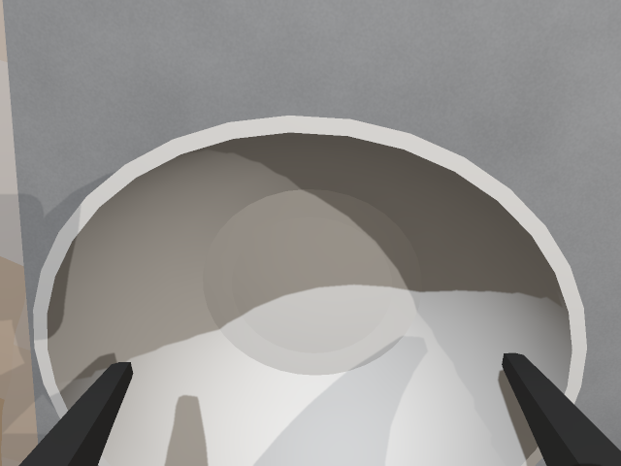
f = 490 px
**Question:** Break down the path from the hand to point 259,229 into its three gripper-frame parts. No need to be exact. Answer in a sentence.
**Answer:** The fingertips need to go 2 cm to the left, 2 cm up and 3 cm forward.

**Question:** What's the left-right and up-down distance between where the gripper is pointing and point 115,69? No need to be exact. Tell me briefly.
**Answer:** Approximately 5 cm to the left and 6 cm up.

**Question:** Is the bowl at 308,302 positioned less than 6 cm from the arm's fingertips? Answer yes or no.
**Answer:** Yes.

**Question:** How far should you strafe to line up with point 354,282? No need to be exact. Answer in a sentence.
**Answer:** It's 1 cm to the right.

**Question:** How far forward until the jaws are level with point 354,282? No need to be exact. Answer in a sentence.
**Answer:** Point 354,282 is 3 cm ahead.

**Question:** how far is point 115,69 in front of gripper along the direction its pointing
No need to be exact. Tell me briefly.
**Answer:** About 4 cm along the axis.

